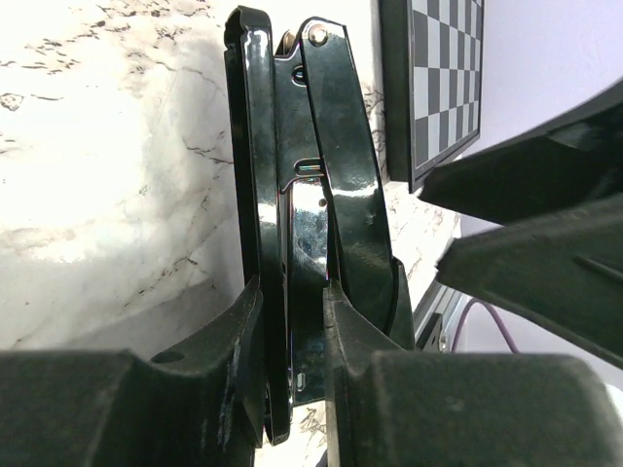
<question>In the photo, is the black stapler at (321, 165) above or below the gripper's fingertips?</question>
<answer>above</answer>
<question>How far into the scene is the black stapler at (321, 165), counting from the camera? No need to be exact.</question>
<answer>12 centimetres</answer>
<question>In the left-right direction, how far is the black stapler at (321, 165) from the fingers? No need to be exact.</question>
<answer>right: 1 centimetre</answer>
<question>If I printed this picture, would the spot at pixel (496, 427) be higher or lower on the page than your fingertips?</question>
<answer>lower</answer>
